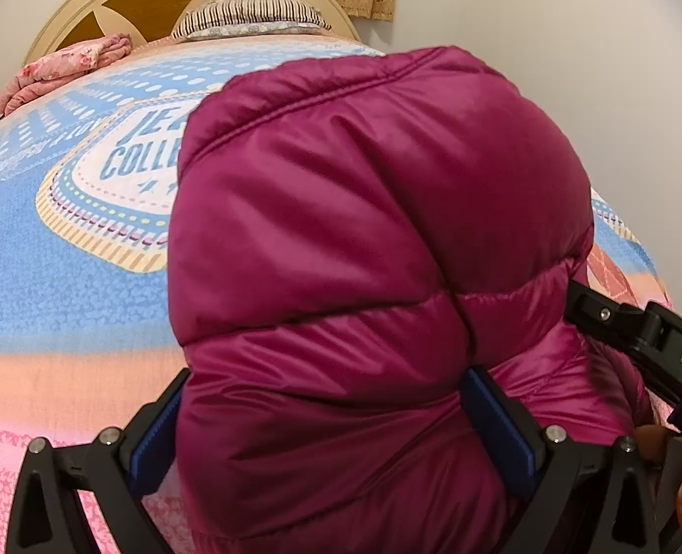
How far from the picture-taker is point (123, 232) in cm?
14.9

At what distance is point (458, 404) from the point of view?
10.2 centimetres

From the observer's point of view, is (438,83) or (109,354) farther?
(109,354)

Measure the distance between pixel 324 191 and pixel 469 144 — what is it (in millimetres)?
44

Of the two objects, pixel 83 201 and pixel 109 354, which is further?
pixel 83 201

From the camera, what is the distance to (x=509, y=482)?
0.208 feet

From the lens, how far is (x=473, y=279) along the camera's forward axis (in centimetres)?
9.2

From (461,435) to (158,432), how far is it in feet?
0.318

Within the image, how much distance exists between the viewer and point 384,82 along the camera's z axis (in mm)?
80

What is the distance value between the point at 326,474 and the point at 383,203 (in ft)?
0.251

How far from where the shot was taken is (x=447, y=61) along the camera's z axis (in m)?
0.079

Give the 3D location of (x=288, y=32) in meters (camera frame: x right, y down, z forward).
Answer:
(-0.180, -0.900, 0.848)

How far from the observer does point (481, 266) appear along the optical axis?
0.090 metres

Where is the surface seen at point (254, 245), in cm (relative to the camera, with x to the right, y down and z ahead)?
(-2.3, -0.9, 7.9)

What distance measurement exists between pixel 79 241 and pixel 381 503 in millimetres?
210

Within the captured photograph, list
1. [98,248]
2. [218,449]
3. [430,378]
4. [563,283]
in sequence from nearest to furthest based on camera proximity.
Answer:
[218,449] < [430,378] < [563,283] < [98,248]

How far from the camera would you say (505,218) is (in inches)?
3.35
